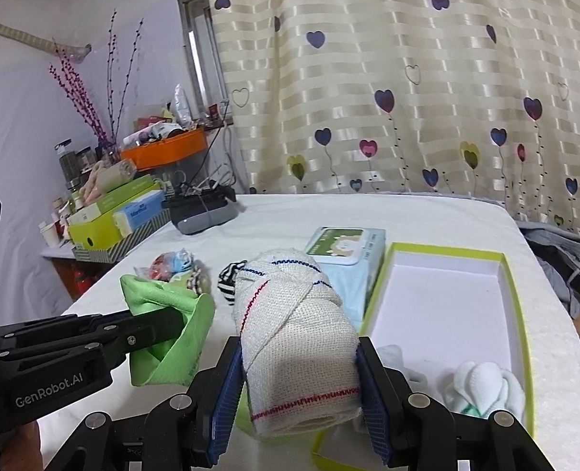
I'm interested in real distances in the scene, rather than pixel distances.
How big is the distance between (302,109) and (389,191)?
0.329 metres

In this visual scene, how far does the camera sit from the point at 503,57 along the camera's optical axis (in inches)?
19.04

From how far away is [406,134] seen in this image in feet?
2.258

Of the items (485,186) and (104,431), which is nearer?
(104,431)

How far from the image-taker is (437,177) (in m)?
0.676

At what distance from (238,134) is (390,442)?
775 millimetres

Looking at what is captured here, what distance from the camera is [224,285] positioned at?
36.5 cm

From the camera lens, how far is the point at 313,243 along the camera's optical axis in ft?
1.083

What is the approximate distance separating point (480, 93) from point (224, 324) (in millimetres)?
746

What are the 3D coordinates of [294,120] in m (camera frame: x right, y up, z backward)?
(0.010, 0.306, -0.744)

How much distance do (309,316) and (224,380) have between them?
0.121ft

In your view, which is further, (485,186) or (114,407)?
(485,186)

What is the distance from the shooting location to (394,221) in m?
0.486

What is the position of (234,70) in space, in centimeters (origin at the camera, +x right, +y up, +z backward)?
(-14.4, 43.2, -67.1)

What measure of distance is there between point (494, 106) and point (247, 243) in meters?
0.667

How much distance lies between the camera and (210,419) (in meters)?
0.066

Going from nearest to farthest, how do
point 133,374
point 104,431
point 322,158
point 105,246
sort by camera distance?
1. point 104,431
2. point 133,374
3. point 105,246
4. point 322,158

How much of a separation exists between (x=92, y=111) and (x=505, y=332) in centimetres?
137.1

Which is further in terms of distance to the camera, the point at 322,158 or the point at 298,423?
the point at 322,158

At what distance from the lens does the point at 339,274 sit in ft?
0.906

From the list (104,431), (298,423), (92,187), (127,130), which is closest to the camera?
(104,431)

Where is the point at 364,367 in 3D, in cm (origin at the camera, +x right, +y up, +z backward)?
(2.5, -4.4, -9.1)

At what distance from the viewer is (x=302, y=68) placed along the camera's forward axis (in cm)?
67.4
